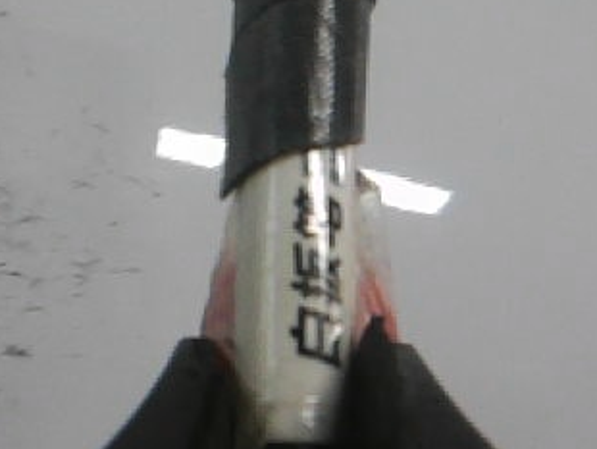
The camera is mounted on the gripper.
Which is closer: pixel <226, 436>, pixel <509, 311>? Answer in a sentence. Comparing pixel <226, 436> and pixel <509, 311>, the smaller distance from the camera belongs to pixel <226, 436>.
Pixel <62, 324> is how far from the camera? Answer in a sentence. Measured from the camera, pixel <62, 324> is 28.4 cm away.
Less than 10 cm between the lens and pixel <51, 89>? No.
In this photo, does pixel <266, 372> lie less than 8 cm from the point the shot was taken from? No.
